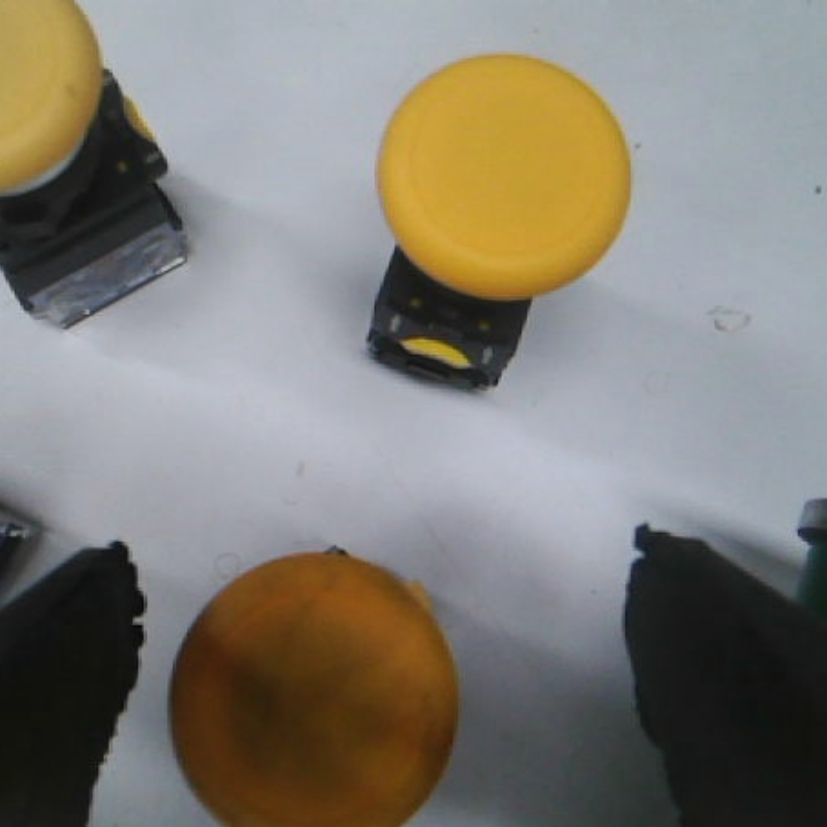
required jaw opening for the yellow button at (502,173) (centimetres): 4
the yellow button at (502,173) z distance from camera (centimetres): 13
